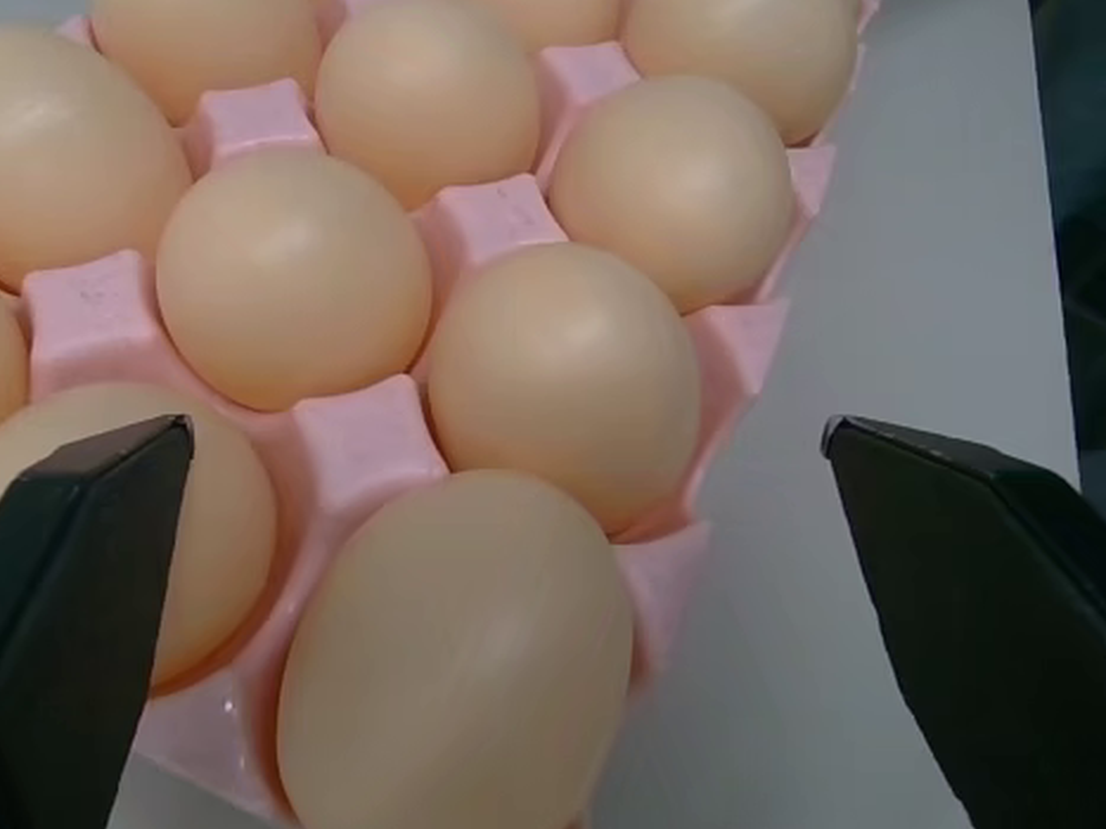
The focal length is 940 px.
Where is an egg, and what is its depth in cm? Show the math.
Position in the image: (460, 654)
Opposite edges: (302, 622), (609, 742)
Size in pixels = sqrt((609 - 302)**2 + (742 - 622)**2) = 330 px
Physical size ~ 3.6 cm
Depth = focal length * physical size / size in pixels = 940 * 3.6 / 330 = 10.3 cm
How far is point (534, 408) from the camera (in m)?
0.12
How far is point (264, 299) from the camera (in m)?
0.12
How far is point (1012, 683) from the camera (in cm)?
7.2
